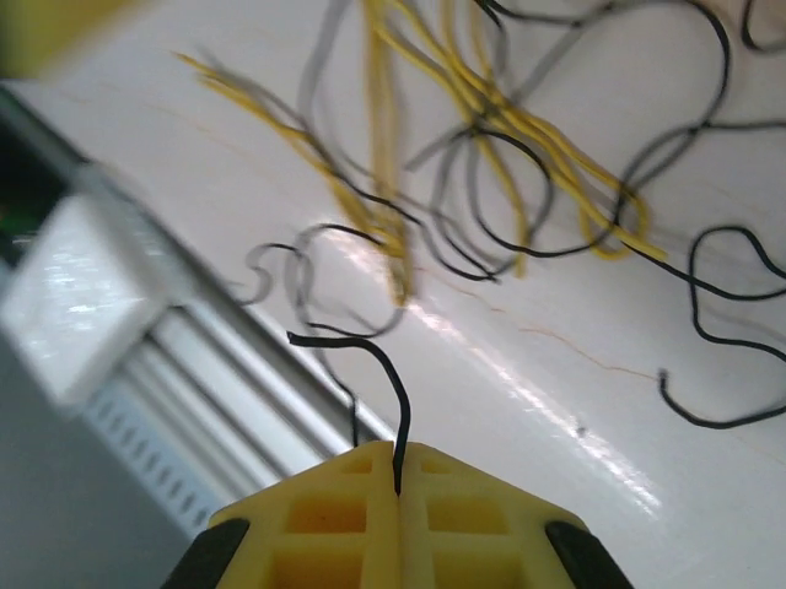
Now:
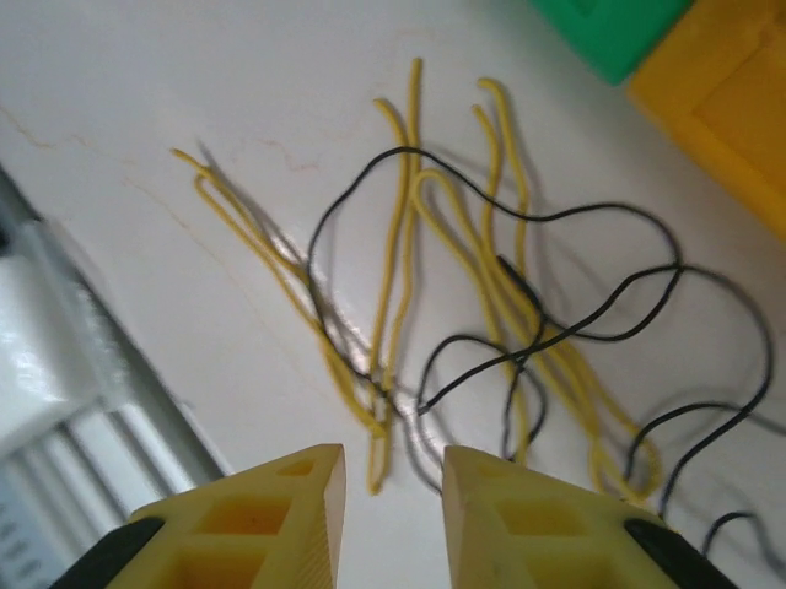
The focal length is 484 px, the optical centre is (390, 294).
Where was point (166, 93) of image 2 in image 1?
[161, 17]
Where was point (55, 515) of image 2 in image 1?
[158, 412]
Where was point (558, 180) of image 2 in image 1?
out of view
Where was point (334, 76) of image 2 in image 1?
out of view
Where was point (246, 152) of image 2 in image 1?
[235, 44]
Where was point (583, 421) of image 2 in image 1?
[568, 183]
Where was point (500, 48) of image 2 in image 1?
out of view
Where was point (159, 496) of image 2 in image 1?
[232, 371]
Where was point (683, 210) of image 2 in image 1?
out of view
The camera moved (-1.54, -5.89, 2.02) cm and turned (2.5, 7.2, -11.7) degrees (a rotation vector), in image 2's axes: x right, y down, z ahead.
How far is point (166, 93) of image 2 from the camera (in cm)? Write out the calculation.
Same point in image 1: (161, 17)
Lens distortion: small
With the camera's turn undone = (161, 17) rotated by (-2.5, -7.2, 11.7) degrees = (152, -20)
Disparity in y = -20 - 93 = -113 px
Pixels from centre = -20 - 294 = -314 px
Depth = (focal length * move down - pixels from centre * move ahead) / disparity = (484 * (-5.89) - (-314) * 2.02) / (-113) = (-2850.76 - (-634.28)) / (-113) = -2216.48 / (-113) = 19.6 cm
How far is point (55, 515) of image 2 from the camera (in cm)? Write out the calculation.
Same point in image 1: (158, 412)
Lens distortion: small
With the camera's turn undone = (158, 412) rotated by (-2.5, -7.2, 11.7) degrees = (52, 384)
Disparity in y = 384 - 515 = -131 px
Pixels from centre = 384 - 294 = 90 px
Depth = (focal length * move down - pixels from centre * move ahead) / disparity = (484 * (-5.89) - 90 * 2.02) / (-131) = (-2850.76 - 181.8) / (-131) = -3032.56 / (-131) = 23.1 cm
